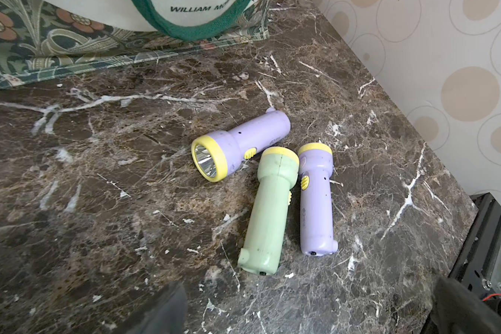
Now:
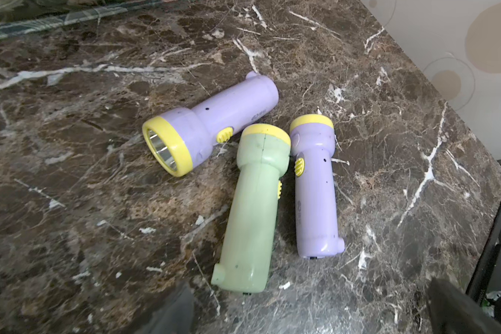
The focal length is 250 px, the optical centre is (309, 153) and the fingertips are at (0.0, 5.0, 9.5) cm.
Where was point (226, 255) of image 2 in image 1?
[249, 241]
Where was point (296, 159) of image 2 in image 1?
[302, 176]
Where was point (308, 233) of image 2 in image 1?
[310, 232]
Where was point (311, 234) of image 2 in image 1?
[313, 233]
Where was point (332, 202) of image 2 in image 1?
[329, 212]
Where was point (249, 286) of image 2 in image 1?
[266, 267]
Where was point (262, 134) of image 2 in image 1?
[279, 154]
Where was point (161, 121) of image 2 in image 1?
[208, 138]
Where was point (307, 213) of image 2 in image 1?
[310, 217]
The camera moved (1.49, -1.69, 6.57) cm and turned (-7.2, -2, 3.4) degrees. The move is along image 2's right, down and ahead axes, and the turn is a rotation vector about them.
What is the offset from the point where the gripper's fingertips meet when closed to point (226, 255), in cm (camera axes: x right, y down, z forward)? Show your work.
In image 1: (249, 241)
Lens distortion: small
With the camera's turn undone = (249, 241) rotated by (7.2, 2, -3.4) degrees = (264, 209)
Disparity in y = 209 − 255 = -46 px
Pixels from centre = 209 − 153 = 56 px
Depth = (focal length × move down − pixels from centre × move ahead) ÷ disparity = (250 × (-1.69) − 56 × 6.57) ÷ (-46) = (-422.5 − 367.92) ÷ (-46) = -790.42 ÷ (-46) = 17.2 cm
Right of the camera ≈ -5.7 cm
Down from the camera ≈ 6.6 cm
Offset = (right, down, depth) − fingertips = (-5.7, 6.6, 17.2) − (0.0, 5.0, 9.5) = (-5.7, 1.6, 7.7) cm
Between the fingers? no
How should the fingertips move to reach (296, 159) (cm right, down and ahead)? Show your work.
In image 1: (302, 176)
Lens distortion: small
With the camera's turn undone = (302, 176) rotated by (7.2, 2, -3.4) degrees = (311, 145)
Disparity in x = 311 − 296 = 15 px
Pixels from centre = 311 − 309 = 2 px
Depth = (focal length × move right − pixels from centre × move ahead) ÷ disparity = (250 × 1.49 − 2 × 6.57) ÷ 15 = (372.5 − 13.14) ÷ 15 = 359.36 ÷ 15 = 24.0 cm
Right of the camera = (x − centre x) × depth ÷ focal length = (296 − 309) × 24.0 ÷ 250 = -1.2 cm
Down from the camera = (y − centre y) × depth ÷ focal length = (159 − 153) × 24.0 ÷ 250 = 0.6 cm
Offset = (right, down, depth) − fingertips = (-1.2, 0.6, 24.0) − (0.0, 5.0, 9.5) = (-1.2, -4.4, 14.5) cm
Between the fingers? no
